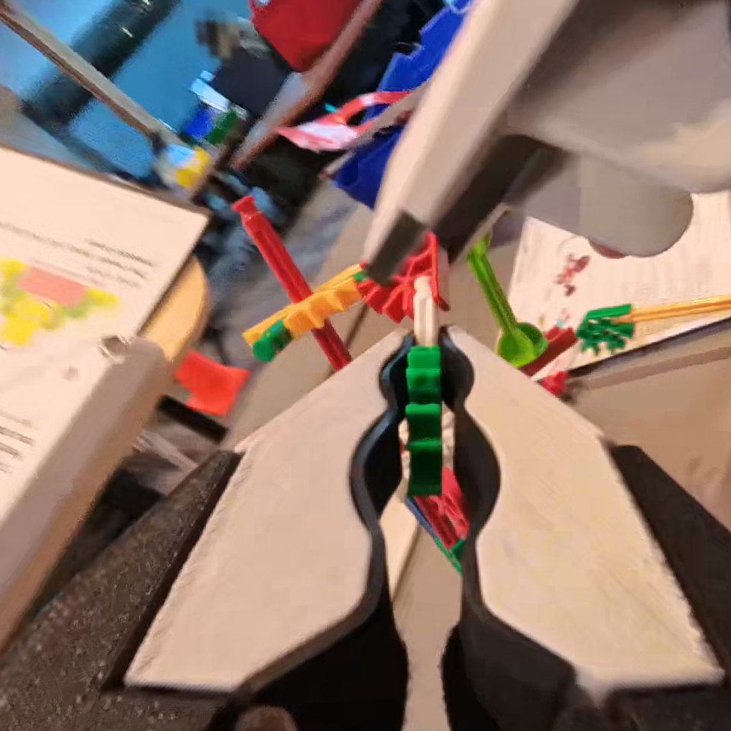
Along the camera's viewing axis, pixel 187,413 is 210.5cm out.
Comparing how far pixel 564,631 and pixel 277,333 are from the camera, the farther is pixel 277,333.
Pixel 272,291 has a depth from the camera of 414.2cm.
